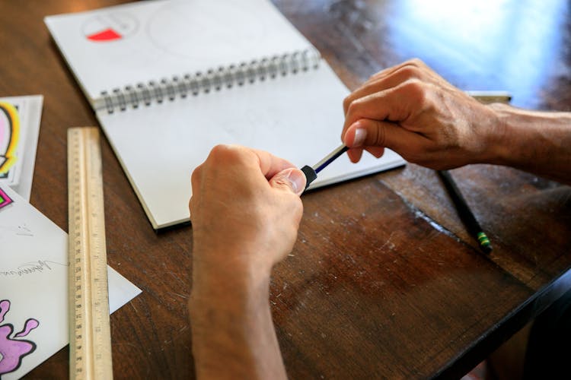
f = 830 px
(1) Of the two, the blank white page at (232, 121) and the surface at (209, 204), which is closest to the camera?
Solution: the surface at (209, 204)
(2) Of the two, the surface at (499, 326) and the metal spiral binding at (208, 80), which is closest to the camera?
Solution: the surface at (499, 326)
(3) Now find how far the blank white page at (232, 121) is from the surface at (499, 326). No need to be exact.
Solution: approx. 0.29 m
(4) Tell me how far into the scene the pencil at (465, 212) sits, measured from the camera. No need to be exact.
Solution: approx. 0.67 m
(5) I'd like the distance from the camera to the surface at (253, 94). No need to be exact.
Solution: approx. 0.75 m
(6) What's the depth of the surface at (424, 207) in this frame? No need to be exact.
Solution: approx. 0.67 m
(7) Between the metal spiral binding at (208, 80) and the pencil at (465, 212), how far is it? No need to be exact.
Solution: approx. 0.26 m
(8) Length of the straight line joining the surface at (253, 94) and the surface at (424, 207)? No need to be exact.
Solution: approx. 0.19 m
